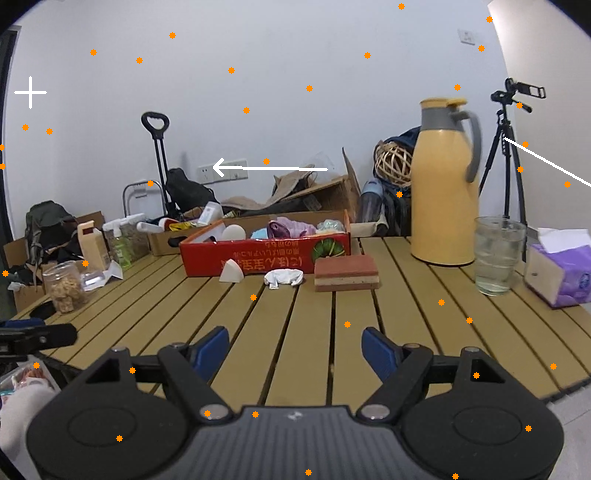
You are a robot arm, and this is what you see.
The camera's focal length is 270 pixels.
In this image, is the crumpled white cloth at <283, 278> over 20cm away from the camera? Yes
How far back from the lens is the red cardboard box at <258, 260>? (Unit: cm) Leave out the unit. 48.8
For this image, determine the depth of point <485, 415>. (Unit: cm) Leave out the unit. 4.6
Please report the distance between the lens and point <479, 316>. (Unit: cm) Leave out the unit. 29.6
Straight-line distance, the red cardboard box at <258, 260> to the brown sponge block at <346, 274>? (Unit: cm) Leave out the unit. 16.7
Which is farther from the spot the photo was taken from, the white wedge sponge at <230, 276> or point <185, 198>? point <185, 198>
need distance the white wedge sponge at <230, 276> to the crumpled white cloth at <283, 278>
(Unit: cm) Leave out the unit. 9.7
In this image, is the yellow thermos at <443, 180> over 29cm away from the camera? Yes
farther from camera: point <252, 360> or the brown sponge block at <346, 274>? brown sponge block at <346, 274>
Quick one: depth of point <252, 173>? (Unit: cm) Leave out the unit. 120.6
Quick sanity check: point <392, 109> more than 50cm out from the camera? Yes
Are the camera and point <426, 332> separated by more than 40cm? No
